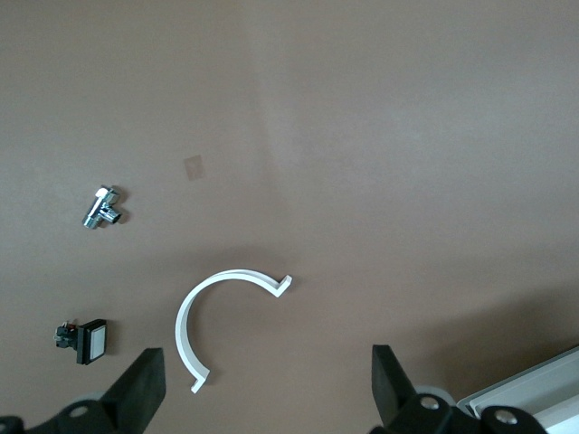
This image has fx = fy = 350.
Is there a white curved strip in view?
yes
